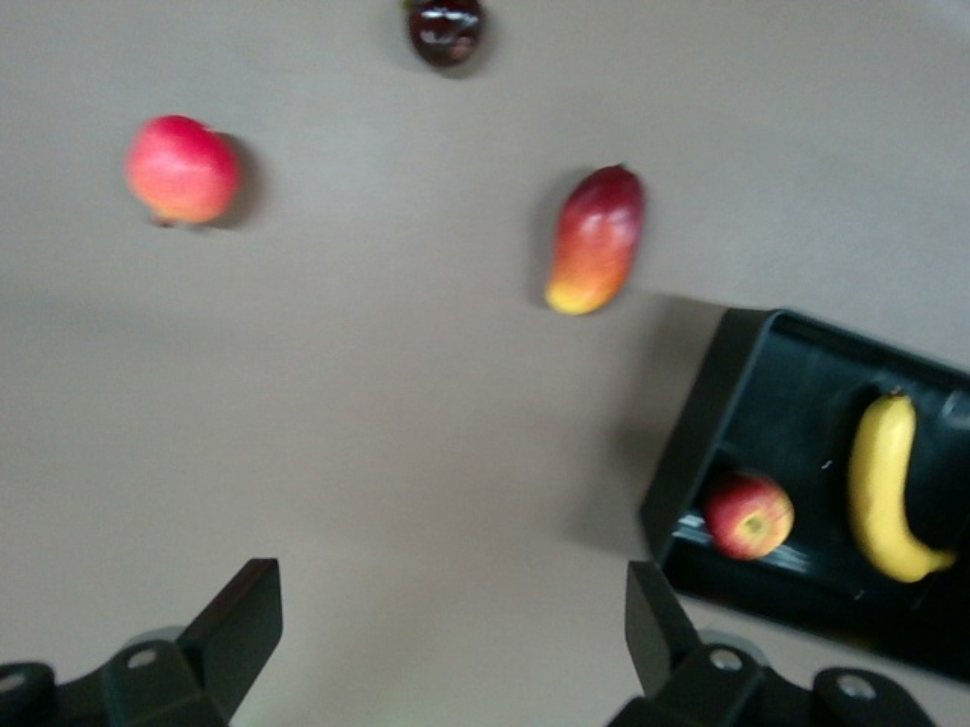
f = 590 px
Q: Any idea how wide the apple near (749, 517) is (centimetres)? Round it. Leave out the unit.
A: 7
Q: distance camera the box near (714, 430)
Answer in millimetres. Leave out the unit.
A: 453
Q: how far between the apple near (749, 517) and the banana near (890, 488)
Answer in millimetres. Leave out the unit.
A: 137
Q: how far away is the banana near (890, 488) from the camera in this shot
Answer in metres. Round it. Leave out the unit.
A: 0.51
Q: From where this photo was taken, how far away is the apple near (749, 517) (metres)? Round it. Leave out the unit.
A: 0.49
